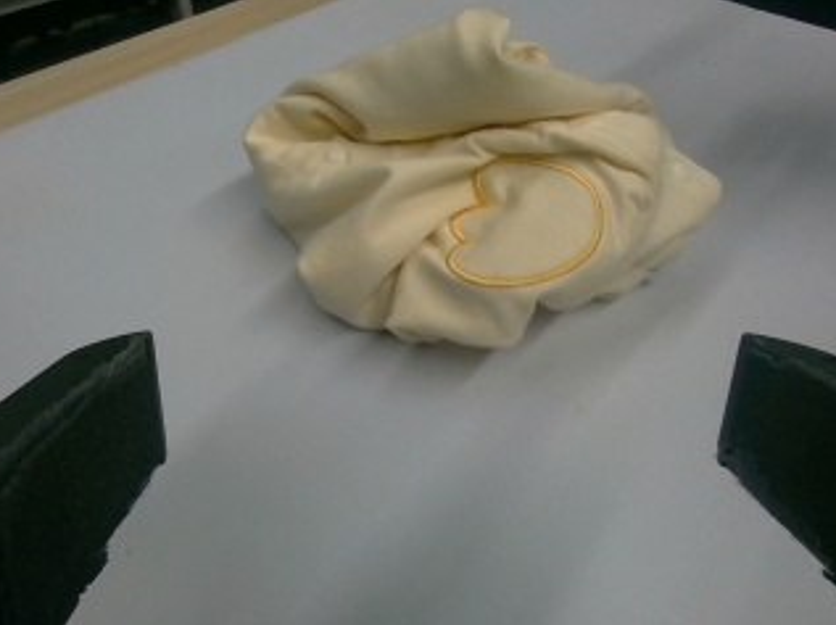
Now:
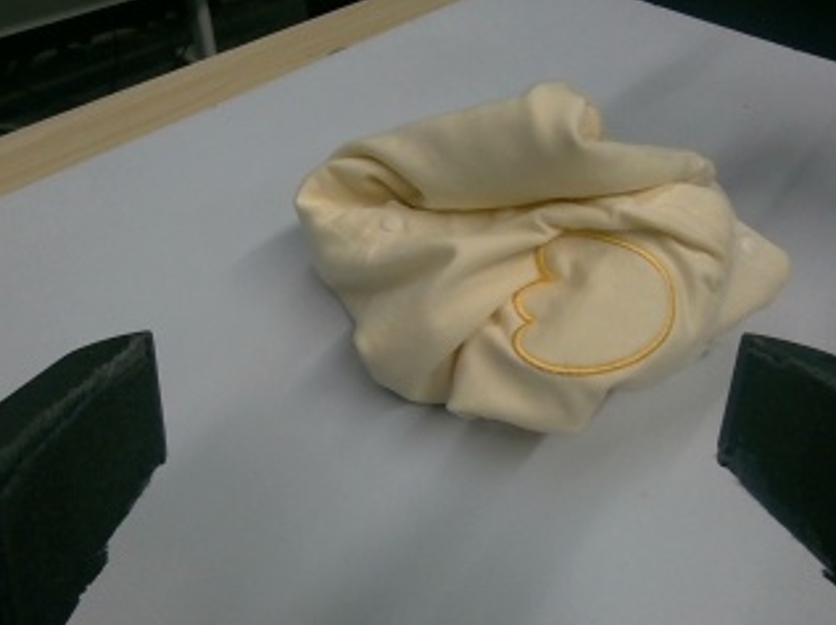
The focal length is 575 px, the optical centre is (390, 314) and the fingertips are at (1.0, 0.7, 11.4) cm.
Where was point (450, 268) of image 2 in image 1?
[385, 189]
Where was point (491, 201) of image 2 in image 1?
[429, 129]
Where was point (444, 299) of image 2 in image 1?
[380, 219]
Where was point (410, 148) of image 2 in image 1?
[349, 80]
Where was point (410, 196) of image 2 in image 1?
[353, 130]
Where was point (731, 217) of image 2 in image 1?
[663, 143]
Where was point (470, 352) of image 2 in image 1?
[408, 272]
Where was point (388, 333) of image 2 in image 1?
[328, 254]
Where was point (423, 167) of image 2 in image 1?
[362, 97]
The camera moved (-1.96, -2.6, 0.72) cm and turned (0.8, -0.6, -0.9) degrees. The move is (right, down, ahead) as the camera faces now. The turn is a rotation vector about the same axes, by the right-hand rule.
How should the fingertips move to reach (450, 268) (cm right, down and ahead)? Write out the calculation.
Match in image 1: (385, 189)
Lens distortion: small
Without the rotation = (385, 189) rotated by (-0.8, 0.6, 0.9) degrees = (393, 197)
Disparity in y = 197 - 268 = -71 px
Pixels from centre = 197 - 314 = -117 px
Depth = (focal length · move down - pixels from centre · move ahead) / disparity = (575 · (-2.6) - (-117) · 0.72) / (-71) = (-1495 - (-84.24)) / (-71) = -1410.76 / (-71) = 19.9 cm
Right of the camera = (x - centre x) · depth / focal length = (450 - 390) · 19.9 / 575 = 2.1 cm
Down from the camera = (y - centre y) · depth / focal length = (268 - 314) · 19.9 / 575 = -1.6 cm
From the fingertips = (right, down, depth) - fingertips = (2.1, -1.6, 19.9) - (1.0, 0.7, 11.4) = (1.1, -2.3, 8.5) cm
Between the fingers? no
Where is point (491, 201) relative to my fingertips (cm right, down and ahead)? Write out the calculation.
Match in image 1: (429, 129)
Lens distortion: small
Without the rotation = (429, 129) rotated by (-0.8, 0.6, 0.9) degrees = (438, 138)
Disparity in y = 138 - 201 = -63 px
Pixels from centre = 138 - 314 = -176 px
Depth = (focal length · move down - pixels from centre · move ahead) / disparity = (575 · (-2.6) - (-176) · 0.72) / (-63) = (-1495 - (-126.72)) / (-63) = -1368.28 / (-63) = 21.7 cm
Right of the camera = (x - centre x) · depth / focal length = (491 - 390) · 21.7 / 575 = 3.8 cm
Down from the camera = (y - centre y) · depth / focal length = (201 - 314) · 21.7 / 575 = -4.3 cm
From the fingertips = (right, down, depth) - fingertips = (3.8, -4.3, 21.7) - (1.0, 0.7, 11.4) = (2.8, -5.0, 10.3) cm
Between the fingers? no
